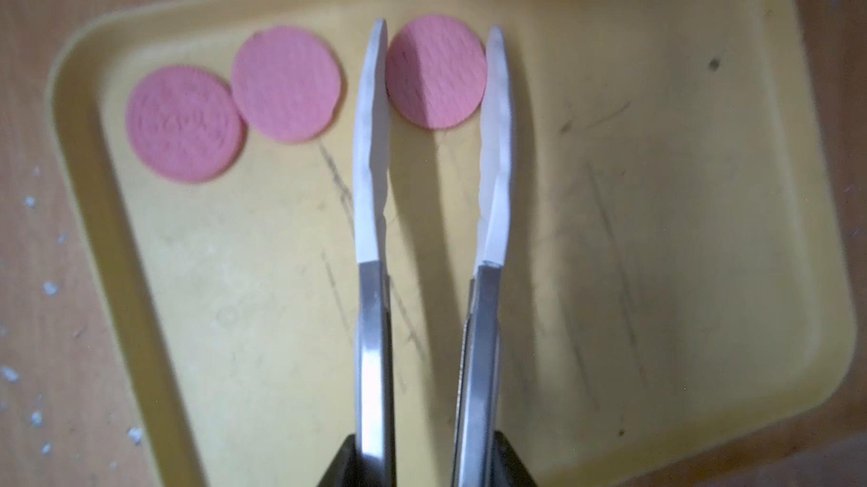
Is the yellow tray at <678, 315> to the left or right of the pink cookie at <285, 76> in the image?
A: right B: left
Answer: A
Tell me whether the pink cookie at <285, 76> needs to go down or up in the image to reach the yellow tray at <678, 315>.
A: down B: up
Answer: A
